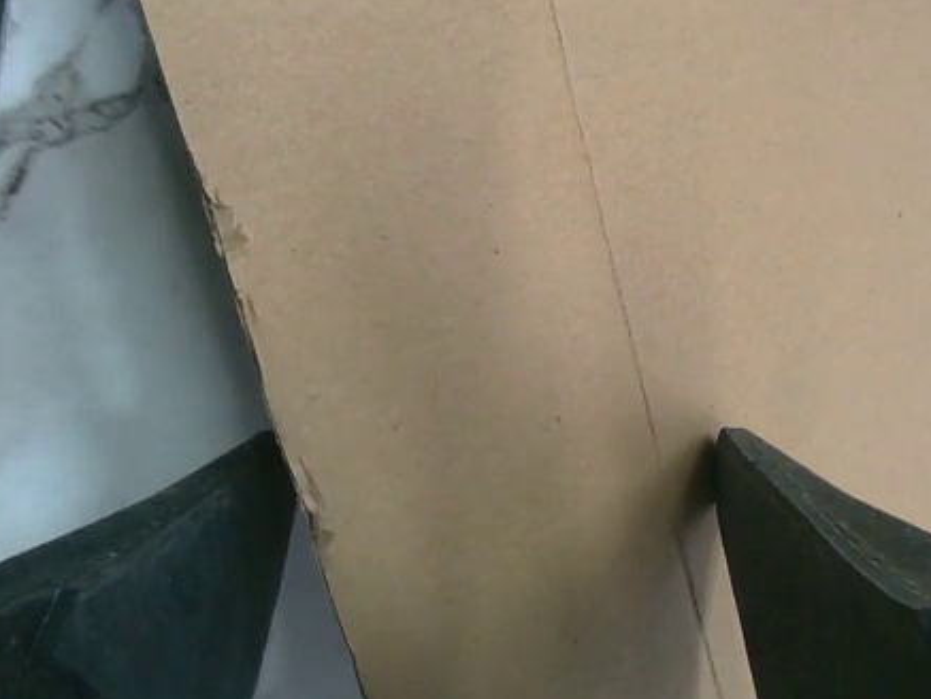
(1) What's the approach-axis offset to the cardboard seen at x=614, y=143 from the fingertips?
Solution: Roughly 2.9 cm ahead of the tips.
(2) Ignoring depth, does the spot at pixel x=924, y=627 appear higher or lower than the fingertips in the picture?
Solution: In the picture, the spot at pixel x=924, y=627 appears lower than the fingertips.
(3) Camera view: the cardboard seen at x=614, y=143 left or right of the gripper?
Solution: Right, as far as I can tell.
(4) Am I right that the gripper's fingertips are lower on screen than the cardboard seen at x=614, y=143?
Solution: Yes.
